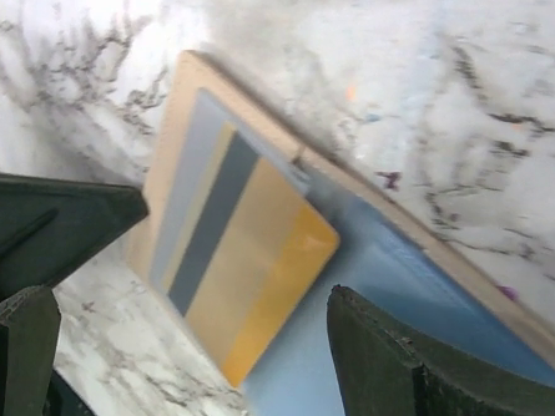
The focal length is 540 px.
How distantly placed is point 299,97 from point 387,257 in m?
0.053

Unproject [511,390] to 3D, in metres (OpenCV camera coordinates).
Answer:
(0.033, 0.026, 0.080)

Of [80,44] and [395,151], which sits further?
[80,44]

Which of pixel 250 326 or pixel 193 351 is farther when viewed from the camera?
pixel 193 351

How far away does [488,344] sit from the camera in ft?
0.446

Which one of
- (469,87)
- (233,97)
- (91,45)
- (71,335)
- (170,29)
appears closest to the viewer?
(469,87)

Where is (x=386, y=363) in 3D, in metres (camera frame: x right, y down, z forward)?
(0.020, 0.029, 0.102)

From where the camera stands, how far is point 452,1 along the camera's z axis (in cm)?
13.0

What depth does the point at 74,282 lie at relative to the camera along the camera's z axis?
0.956 ft

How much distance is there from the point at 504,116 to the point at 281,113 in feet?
0.211

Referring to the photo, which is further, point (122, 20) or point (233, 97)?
point (122, 20)

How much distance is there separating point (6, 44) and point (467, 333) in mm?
265

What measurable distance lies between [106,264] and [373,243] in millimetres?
158

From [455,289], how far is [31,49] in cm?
23.0

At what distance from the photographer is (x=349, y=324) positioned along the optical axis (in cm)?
12.8

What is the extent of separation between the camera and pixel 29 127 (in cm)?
28.3

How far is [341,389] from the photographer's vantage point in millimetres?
136

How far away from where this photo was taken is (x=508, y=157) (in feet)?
0.427

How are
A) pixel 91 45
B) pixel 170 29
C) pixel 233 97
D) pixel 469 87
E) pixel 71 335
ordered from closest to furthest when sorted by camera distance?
pixel 469 87 → pixel 233 97 → pixel 170 29 → pixel 91 45 → pixel 71 335

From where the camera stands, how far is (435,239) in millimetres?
146

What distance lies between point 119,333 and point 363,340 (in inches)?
7.35

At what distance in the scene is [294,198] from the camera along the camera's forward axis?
158mm

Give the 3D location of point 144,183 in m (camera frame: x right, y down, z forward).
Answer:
(-0.057, -0.010, 0.224)
